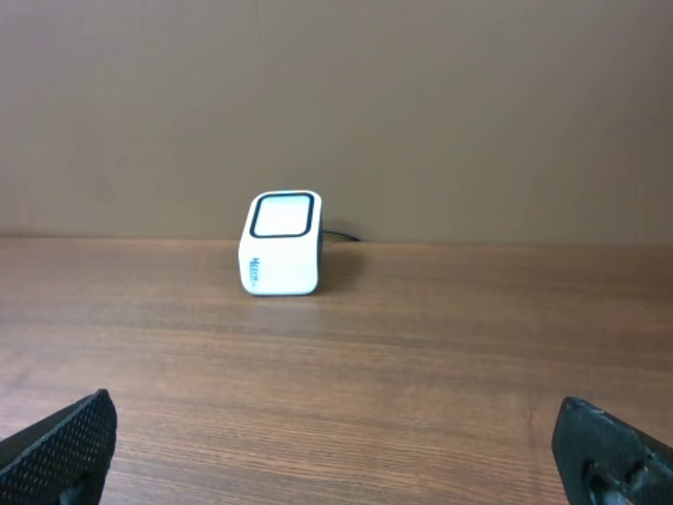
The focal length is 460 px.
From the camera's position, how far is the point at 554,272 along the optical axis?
20.82 inches

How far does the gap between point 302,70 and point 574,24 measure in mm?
309

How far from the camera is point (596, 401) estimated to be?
1.129ft

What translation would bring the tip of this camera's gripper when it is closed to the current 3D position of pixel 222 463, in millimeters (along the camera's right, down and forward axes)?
(-79, 112, 220)

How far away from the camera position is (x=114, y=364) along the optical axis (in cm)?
42.9

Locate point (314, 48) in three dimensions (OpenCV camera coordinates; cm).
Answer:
(-2.6, -24.7, 54.7)

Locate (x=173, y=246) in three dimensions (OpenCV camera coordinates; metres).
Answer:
(-0.244, -0.009, 0.679)

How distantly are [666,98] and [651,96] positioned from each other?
0.054 ft

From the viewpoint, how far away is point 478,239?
2.020ft

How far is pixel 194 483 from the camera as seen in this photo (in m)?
0.302

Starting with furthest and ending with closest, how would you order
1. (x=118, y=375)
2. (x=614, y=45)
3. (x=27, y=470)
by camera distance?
(x=614, y=45) > (x=118, y=375) > (x=27, y=470)

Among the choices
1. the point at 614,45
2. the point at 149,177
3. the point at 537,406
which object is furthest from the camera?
the point at 149,177

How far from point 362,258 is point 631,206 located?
340 millimetres

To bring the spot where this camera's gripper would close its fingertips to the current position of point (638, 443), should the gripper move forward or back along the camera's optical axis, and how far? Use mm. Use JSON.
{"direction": "back", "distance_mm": 24}

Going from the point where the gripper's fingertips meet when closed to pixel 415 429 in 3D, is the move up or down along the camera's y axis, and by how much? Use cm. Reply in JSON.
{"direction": "down", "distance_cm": 9.5}

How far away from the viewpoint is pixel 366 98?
0.562 m

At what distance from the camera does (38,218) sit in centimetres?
74.6

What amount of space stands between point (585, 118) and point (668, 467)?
1.814 ft

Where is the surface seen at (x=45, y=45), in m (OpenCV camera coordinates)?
(-0.395, -0.281, 0.609)

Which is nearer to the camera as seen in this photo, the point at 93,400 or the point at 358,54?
the point at 93,400

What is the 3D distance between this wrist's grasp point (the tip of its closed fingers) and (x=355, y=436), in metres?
0.255

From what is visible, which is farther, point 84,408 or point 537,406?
point 537,406

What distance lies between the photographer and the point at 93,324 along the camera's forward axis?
0.495 metres

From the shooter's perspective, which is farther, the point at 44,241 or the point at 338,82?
the point at 44,241

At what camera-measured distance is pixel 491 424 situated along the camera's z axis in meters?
0.331

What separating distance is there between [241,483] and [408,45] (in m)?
0.476

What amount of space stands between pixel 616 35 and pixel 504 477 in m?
0.465
